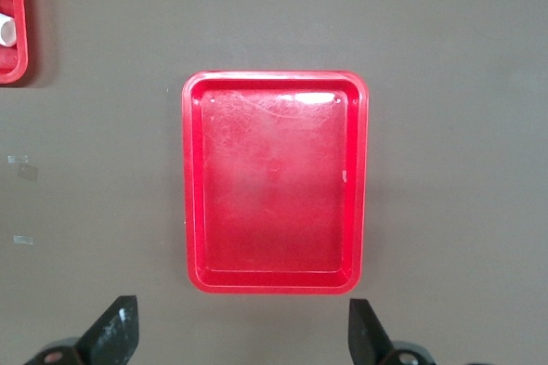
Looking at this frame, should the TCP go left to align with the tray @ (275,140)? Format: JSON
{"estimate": false}
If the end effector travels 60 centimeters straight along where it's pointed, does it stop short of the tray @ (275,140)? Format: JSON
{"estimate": false}
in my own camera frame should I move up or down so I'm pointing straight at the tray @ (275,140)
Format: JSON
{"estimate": "up"}
